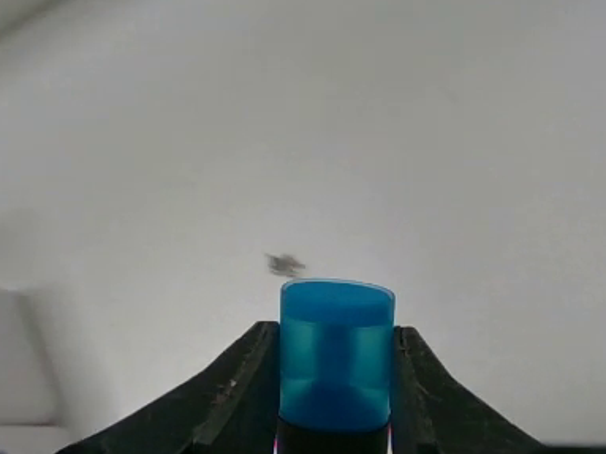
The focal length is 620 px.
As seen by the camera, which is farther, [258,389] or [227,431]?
[258,389]

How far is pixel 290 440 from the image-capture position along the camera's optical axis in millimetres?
127

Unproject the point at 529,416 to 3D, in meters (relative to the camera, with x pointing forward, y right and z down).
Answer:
(0.299, 0.115, 0.096)

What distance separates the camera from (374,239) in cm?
34.9

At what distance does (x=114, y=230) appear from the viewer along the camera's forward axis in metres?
0.40

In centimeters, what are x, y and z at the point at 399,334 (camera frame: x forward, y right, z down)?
(13.4, 2.1, 2.4)

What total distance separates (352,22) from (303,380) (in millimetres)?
313

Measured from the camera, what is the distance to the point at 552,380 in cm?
30.1

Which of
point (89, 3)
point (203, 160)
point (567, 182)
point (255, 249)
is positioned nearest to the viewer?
point (567, 182)

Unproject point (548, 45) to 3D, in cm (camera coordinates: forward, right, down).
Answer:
(35.3, 14.2, -10.5)

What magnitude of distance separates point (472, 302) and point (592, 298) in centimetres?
6.2

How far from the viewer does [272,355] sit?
0.12m

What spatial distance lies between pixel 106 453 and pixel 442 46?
1.127 ft

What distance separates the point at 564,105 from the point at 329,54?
5.67 inches

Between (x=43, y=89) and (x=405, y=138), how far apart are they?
10.06 inches

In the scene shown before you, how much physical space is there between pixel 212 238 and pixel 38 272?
0.391ft

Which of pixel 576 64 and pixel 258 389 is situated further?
pixel 576 64

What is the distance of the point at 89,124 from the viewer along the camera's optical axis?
1.399 ft

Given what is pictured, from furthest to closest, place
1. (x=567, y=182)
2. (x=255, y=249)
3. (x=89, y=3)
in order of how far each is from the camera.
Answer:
(x=89, y=3)
(x=255, y=249)
(x=567, y=182)

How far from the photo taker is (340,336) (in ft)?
0.40

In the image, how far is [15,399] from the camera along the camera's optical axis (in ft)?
1.12

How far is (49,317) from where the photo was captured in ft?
1.29

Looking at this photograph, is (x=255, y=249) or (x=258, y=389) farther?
(x=255, y=249)
